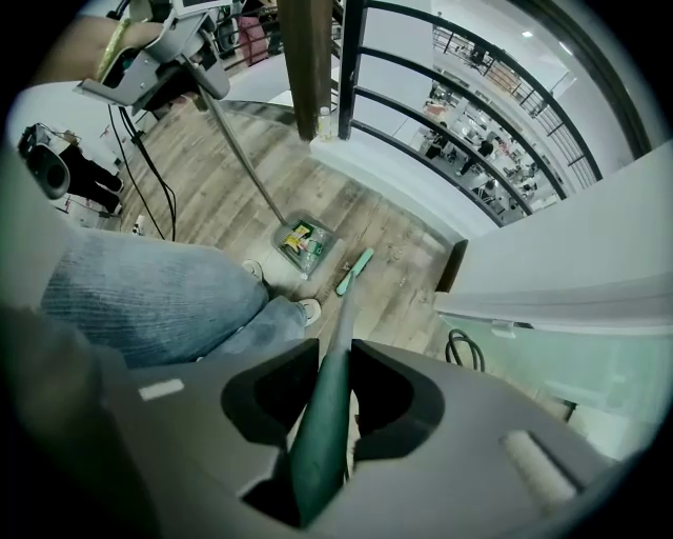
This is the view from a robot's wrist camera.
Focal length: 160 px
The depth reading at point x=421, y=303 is 31 inches.
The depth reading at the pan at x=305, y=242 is 32 inches.
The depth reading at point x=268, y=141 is 36 inches.
